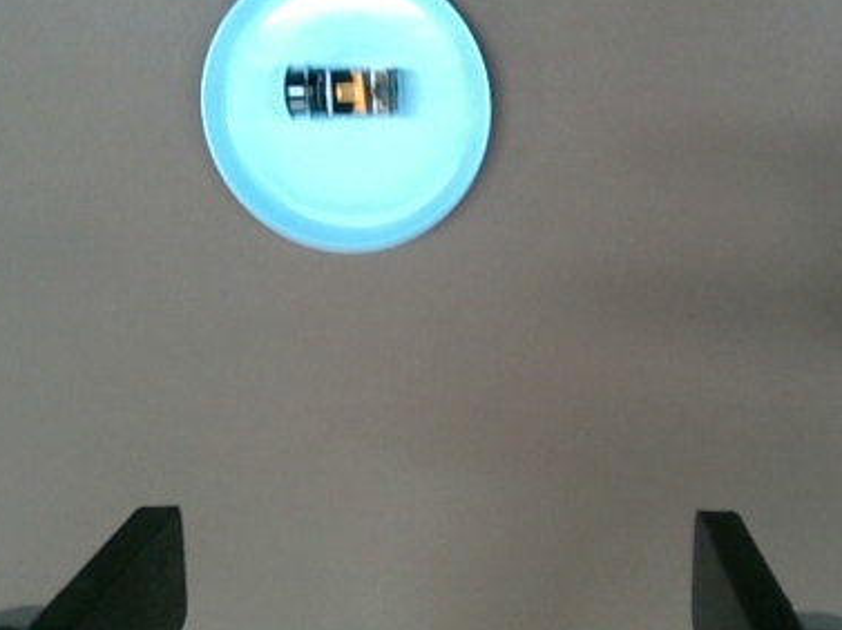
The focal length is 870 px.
Break down the path from the hand to the plate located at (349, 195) into its three gripper-frame parts. [cm] A rough figure will do.
=> 9 centimeters left, 5 centimeters up and 42 centimeters forward
